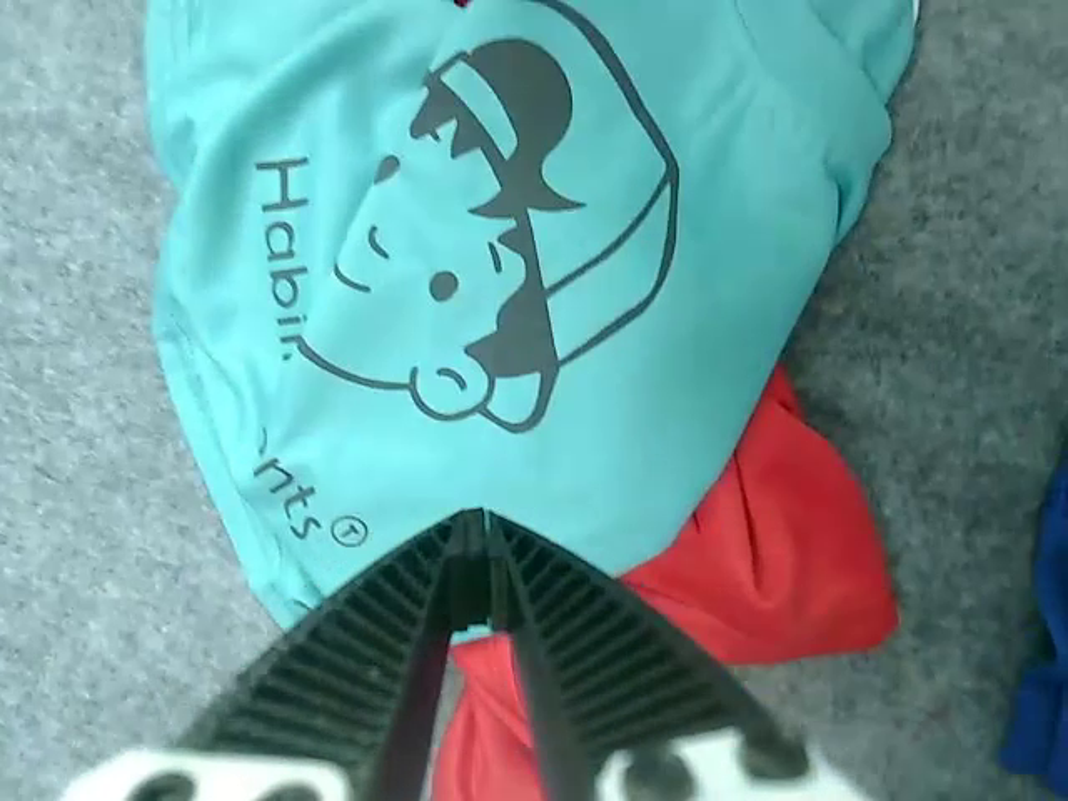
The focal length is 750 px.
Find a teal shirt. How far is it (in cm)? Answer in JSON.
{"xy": [498, 249], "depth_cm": 22.7}
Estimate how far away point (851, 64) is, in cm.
22.8
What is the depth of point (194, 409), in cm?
27.3
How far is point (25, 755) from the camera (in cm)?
28.7
